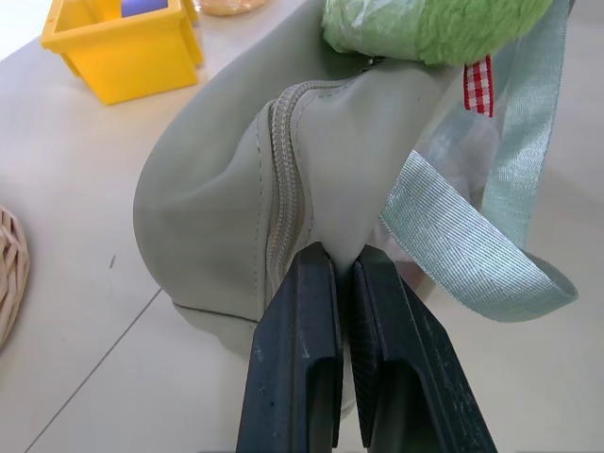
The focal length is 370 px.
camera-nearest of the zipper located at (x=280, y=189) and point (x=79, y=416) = the zipper located at (x=280, y=189)
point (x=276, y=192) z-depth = 10.0 cm
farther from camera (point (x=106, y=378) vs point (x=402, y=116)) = point (x=106, y=378)
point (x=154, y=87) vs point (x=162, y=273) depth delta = 24.0 cm
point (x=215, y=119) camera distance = 11.0 cm
